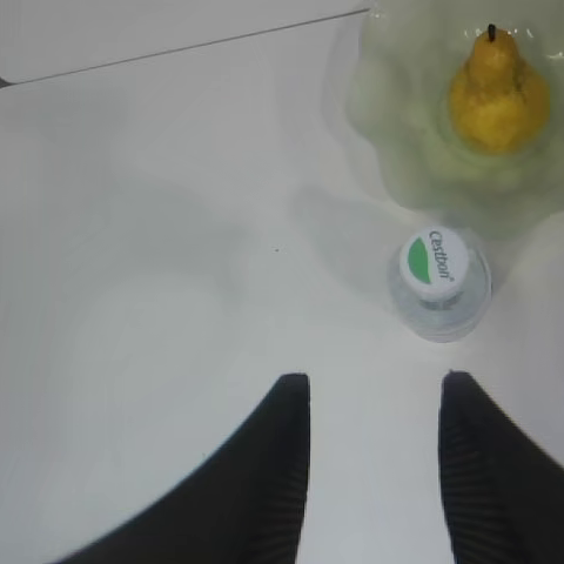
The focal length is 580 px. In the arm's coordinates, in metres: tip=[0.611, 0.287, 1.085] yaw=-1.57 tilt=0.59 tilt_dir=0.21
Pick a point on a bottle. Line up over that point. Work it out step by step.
Bottle: at (438, 275)
Where the gripper would land: (425, 394)
Gap right in the picture ≈ 0.013 m
Gap up in the picture ≈ 0.054 m
Picture right, in the arm's axes = (cos(yaw), sin(yaw)) = (cos(-1.57), sin(-1.57)) = (0.001, -1.000)
Picture up, in the arm's axes = (-sin(yaw), cos(yaw)) = (1.000, 0.001)
Move = gap right × picture right + gap up × picture up = 0.013 × (0.001, -1.000) + 0.054 × (1.000, 0.001) = (0.054, -0.013) m
Target = tip + move = (0.611, 0.287) + (0.054, -0.013) = (0.665, 0.274) m
Distance to move = √(0.054² + (-0.013)²) = 0.056 m
Lined up before the move (within 0.02 m)? 0.056 ≥ 0.02, so no
